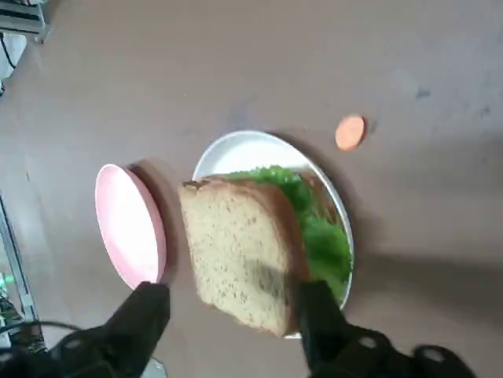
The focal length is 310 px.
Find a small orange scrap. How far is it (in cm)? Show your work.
Position in the image: (350, 131)
Edges: (351, 115), (351, 150)
Span in pixels = 150 - 115 = 35 px
True span ≈ 2.3 cm
Depth = focal length × true span / span in pixels = 310 × 2.3 / 35 = 20.4 cm
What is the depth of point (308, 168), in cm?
22.6
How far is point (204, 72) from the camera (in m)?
0.299
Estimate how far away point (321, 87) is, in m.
0.217
